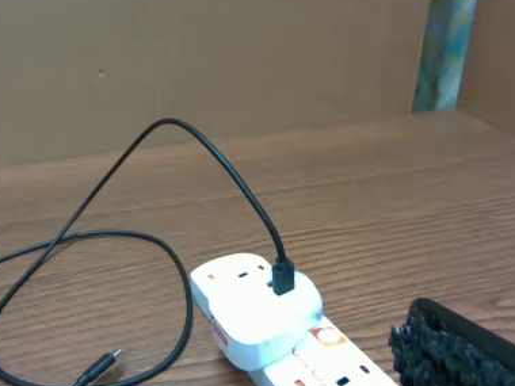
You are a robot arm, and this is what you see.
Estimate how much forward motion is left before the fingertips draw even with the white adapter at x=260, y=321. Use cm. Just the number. 12.9
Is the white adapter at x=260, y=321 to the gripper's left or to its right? right
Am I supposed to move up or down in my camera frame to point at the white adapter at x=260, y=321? down
